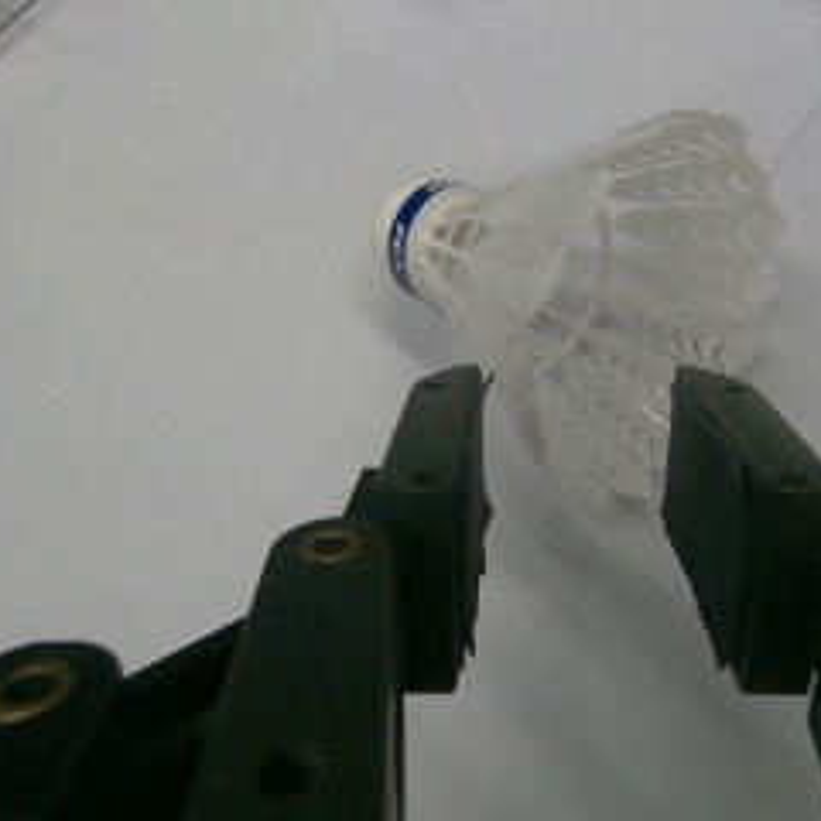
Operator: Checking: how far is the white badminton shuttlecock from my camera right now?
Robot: 13.4 cm, roughly.
